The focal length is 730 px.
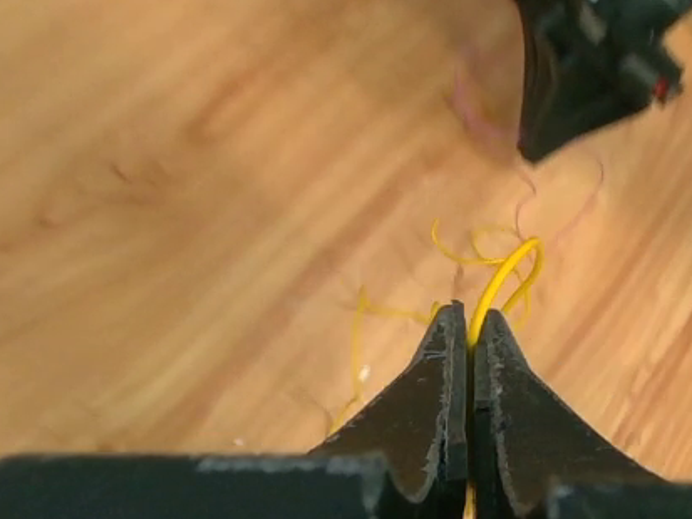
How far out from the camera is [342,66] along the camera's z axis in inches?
16.55

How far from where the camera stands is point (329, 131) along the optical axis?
16.17 inches

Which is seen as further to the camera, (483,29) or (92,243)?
(483,29)

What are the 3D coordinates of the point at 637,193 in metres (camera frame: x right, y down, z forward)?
(0.194, -0.044, 0.458)

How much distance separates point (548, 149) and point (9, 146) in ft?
0.898

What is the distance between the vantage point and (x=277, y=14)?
41.6cm

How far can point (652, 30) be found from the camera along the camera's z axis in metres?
0.321

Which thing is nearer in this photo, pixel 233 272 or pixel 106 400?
pixel 106 400

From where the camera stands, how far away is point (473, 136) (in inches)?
17.07

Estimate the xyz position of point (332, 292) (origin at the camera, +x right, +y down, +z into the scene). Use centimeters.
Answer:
(-0.6, 1.7, 39.4)

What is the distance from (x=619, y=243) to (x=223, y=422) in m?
0.261

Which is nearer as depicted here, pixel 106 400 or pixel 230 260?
pixel 106 400

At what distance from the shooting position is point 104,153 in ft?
1.244

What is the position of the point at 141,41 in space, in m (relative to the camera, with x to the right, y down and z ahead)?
(-0.103, -0.113, 0.394)

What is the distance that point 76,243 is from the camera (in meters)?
0.368

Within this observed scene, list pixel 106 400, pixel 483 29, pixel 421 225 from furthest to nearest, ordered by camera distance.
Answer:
pixel 483 29 > pixel 421 225 > pixel 106 400

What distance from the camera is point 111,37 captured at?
1.283 ft

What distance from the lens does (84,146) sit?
0.377m

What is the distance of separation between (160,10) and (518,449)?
37.5 centimetres

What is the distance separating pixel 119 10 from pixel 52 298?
0.495 feet

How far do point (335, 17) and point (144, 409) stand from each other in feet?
0.775

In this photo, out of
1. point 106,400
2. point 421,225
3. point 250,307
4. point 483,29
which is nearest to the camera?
point 106,400

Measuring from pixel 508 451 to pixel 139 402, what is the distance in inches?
12.20
